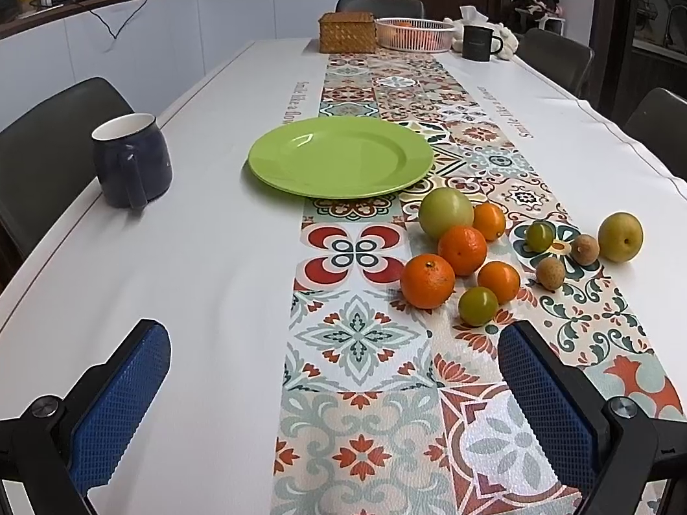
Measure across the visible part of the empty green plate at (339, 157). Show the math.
Real size ≈ 21.4 cm
Edge pixels: (248, 155), (432, 160)
Apparent size = √((432 - 248)² + (160 - 155)²) = 184 px
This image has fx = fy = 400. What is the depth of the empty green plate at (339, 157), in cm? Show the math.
Depth = focal length · real size / apparent size = 400 · 21.4 / 184 = 46.5 cm
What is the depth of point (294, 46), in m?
1.16
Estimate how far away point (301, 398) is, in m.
0.23
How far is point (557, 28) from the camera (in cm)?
189.3
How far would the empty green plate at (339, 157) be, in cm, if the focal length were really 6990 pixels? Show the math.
Depth = focal length · real size / apparent size = 6990 · 21.4 / 184 = 813.0 cm
